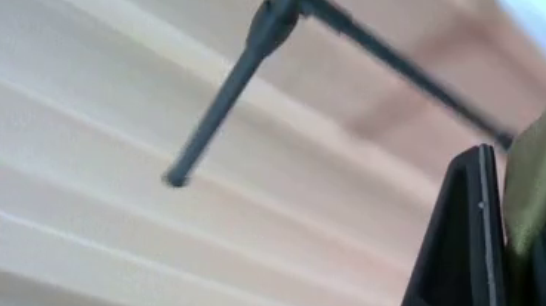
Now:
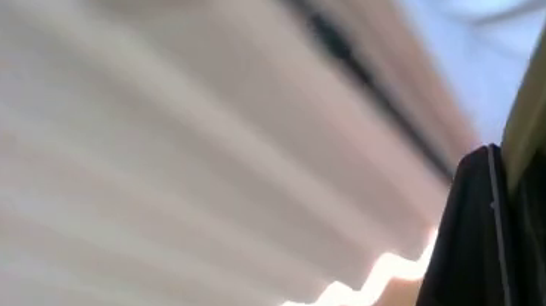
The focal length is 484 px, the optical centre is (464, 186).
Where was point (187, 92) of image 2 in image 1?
[403, 193]
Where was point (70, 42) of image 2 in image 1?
[324, 172]
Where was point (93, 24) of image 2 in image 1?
[337, 157]
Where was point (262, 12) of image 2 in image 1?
[451, 123]
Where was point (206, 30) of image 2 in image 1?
[411, 145]
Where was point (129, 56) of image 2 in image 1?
[361, 174]
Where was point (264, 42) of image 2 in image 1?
[455, 145]
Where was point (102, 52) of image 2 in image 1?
[344, 175]
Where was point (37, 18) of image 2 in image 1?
[305, 160]
